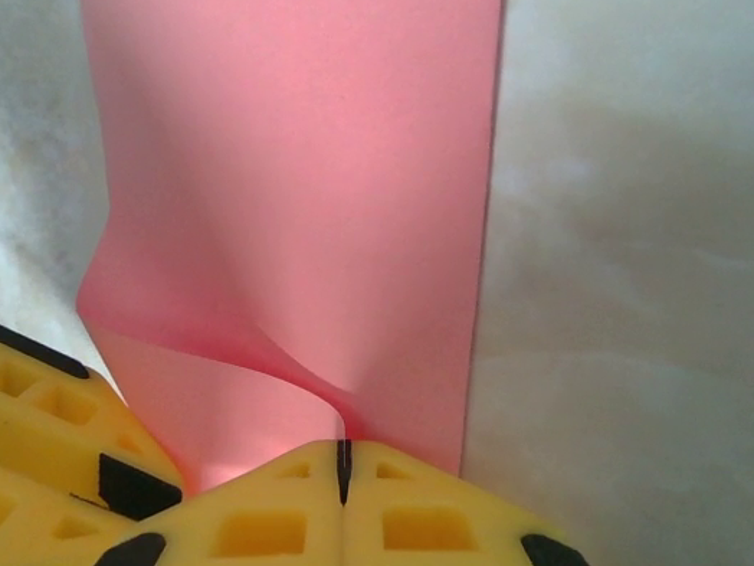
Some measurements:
Input: Compute the distance from the fingertips to the paper located at (300, 123).
Output: The paper located at (300, 123) is located 2.3 inches from the end effector's fingertips.
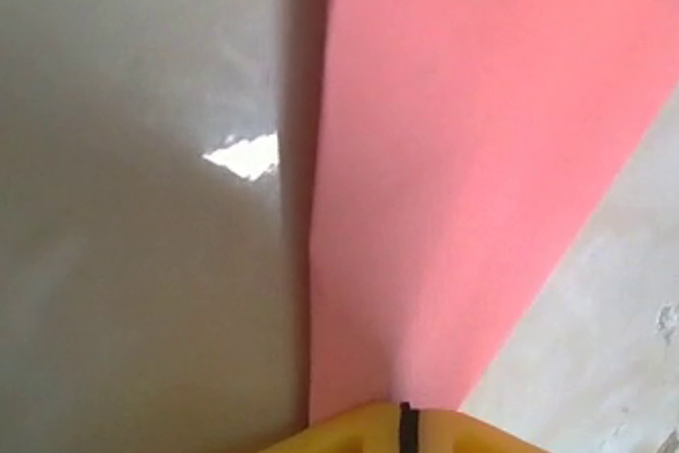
Input: Compute the distance from the fingertips to the paper sheet located at (457, 131).
Output: The paper sheet located at (457, 131) is located 1.5 inches from the end effector's fingertips.
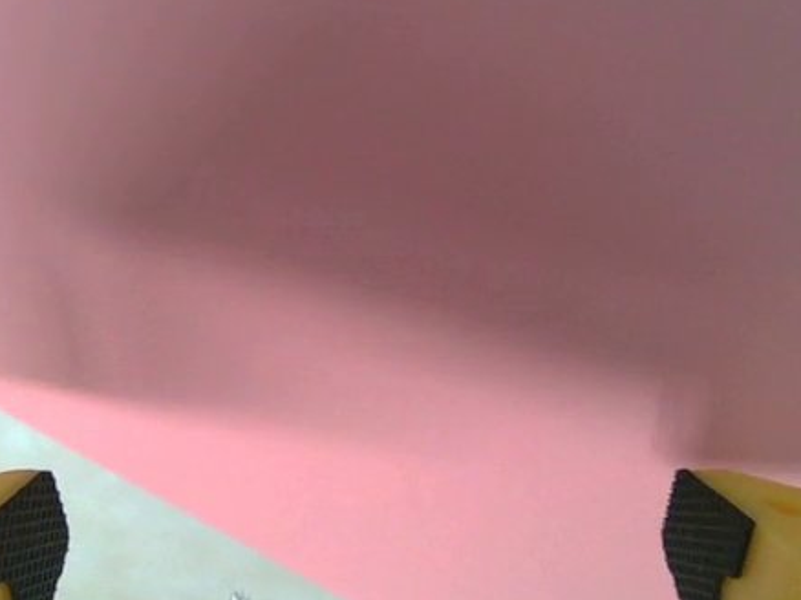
Input: Compute the distance from the fingertips to the sheet located at (417, 152).
Output: The sheet located at (417, 152) is located 1.8 inches from the end effector's fingertips.
